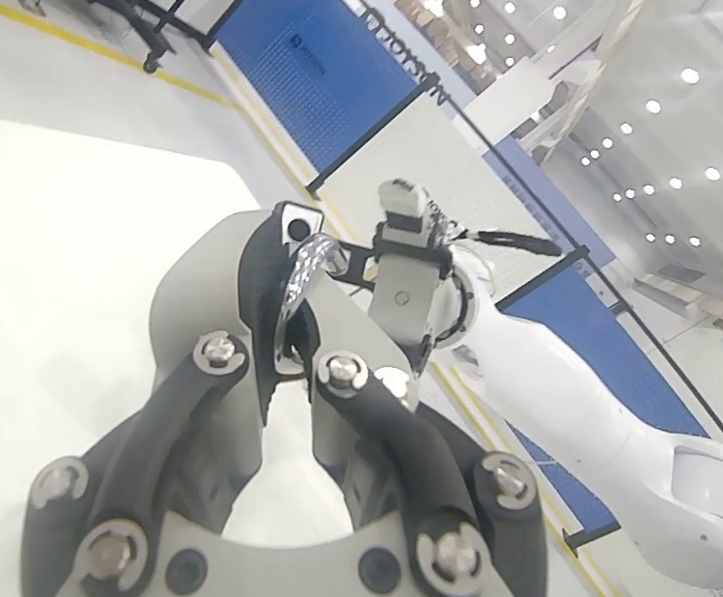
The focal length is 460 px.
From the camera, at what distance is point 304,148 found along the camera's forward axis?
3.382 metres

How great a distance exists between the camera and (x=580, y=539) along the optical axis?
3.223m

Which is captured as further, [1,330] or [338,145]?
[338,145]

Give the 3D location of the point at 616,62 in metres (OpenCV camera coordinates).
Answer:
(2.852, -2.625, 5.218)

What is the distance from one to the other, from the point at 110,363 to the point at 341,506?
0.290m

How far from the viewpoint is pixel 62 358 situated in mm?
313

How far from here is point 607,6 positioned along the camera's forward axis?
4.691 metres

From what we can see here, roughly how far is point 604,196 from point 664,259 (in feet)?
3.644

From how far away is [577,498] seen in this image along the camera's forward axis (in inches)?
128.93

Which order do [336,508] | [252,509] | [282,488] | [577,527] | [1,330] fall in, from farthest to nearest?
[577,527]
[336,508]
[282,488]
[252,509]
[1,330]

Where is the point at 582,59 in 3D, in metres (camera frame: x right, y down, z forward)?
(2.373, -2.548, 4.977)

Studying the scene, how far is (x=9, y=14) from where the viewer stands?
1578 mm

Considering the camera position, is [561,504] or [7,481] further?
[561,504]

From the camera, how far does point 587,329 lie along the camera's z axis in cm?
306.4

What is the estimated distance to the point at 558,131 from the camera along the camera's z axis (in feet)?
20.838

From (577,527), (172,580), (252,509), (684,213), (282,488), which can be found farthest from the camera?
(684,213)

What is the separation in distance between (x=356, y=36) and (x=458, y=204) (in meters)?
1.391

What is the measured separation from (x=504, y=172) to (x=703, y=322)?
4.114m

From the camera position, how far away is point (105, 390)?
0.330 metres

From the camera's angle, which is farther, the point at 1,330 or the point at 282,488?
the point at 282,488

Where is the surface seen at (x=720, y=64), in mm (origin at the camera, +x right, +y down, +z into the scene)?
(3128, -2018, 4073)

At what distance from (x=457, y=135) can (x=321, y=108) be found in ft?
3.265

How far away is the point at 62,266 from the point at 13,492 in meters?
0.185
